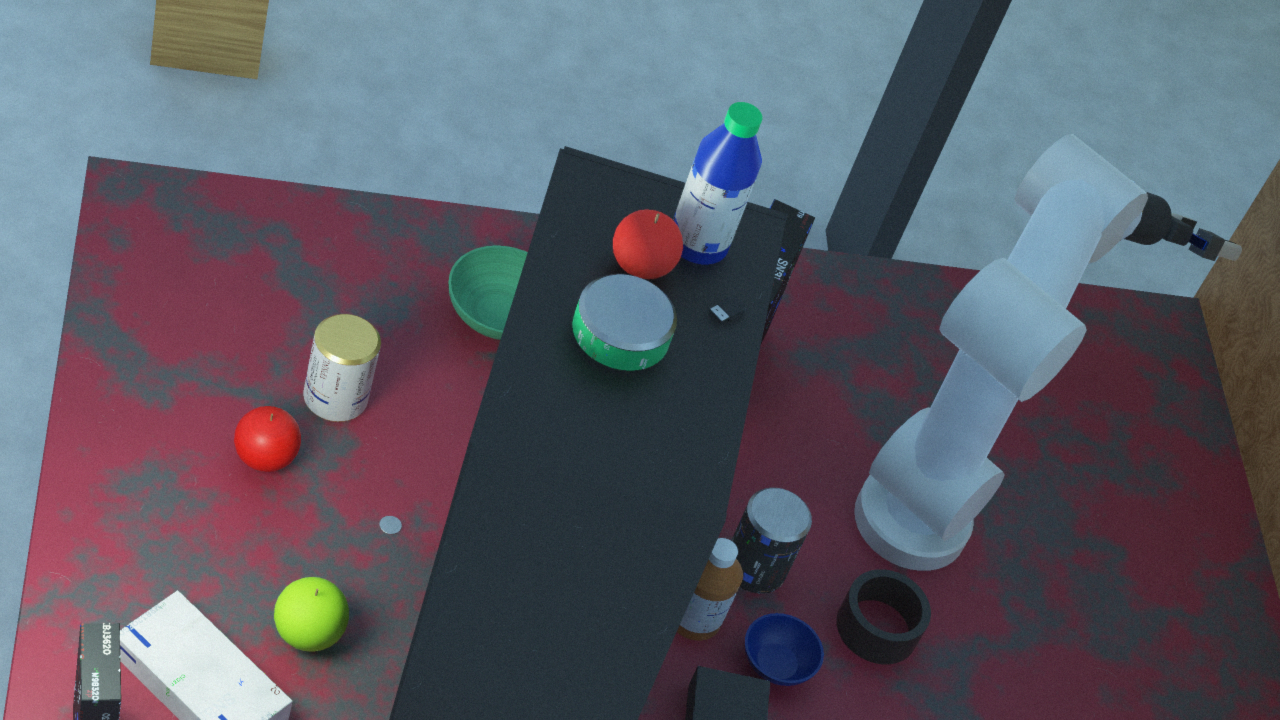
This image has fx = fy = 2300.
Camera-wise, pixel (783, 12) or pixel (181, 521), which is closer?
A: pixel (181, 521)
B: pixel (783, 12)
A: pixel (181, 521)
which one is more distant the box at (98, 673) or the coin at (390, 525)
A: the box
B: the coin
B: the coin
From this vantage point, how far off is the can at (341, 367)?
A: 16.95 m
B: 9.00 m
C: 4.78 m
D: 2.54 m
D: 2.54 m
In terms of depth, which comes first from the camera: pixel (1200, 106) or pixel (708, 566)?
A: pixel (1200, 106)
B: pixel (708, 566)
B: pixel (708, 566)
quick q: pixel (699, 622) farther from cam than pixel (445, 40)?
A: No
B: Yes
A: No
Now find how far pixel (445, 40) is from the coin at (390, 525).
A: 3.01 m
B: 1.69 m
B: 1.69 m
